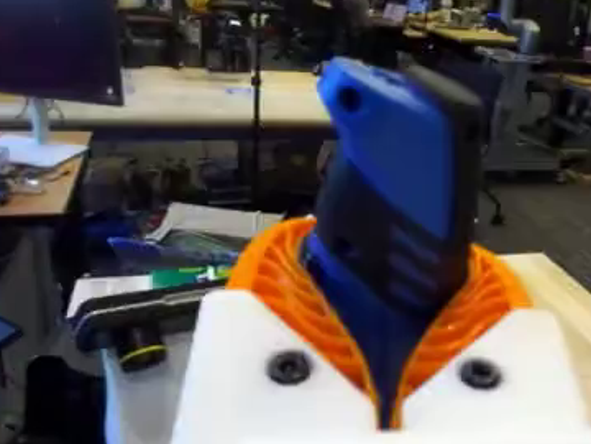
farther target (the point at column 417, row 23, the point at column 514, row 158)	the point at column 417, row 23
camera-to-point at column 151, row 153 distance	3.48 m
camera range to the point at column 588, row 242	3.29 m
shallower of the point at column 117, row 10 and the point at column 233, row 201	the point at column 117, row 10
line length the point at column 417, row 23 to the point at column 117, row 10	4.40 m
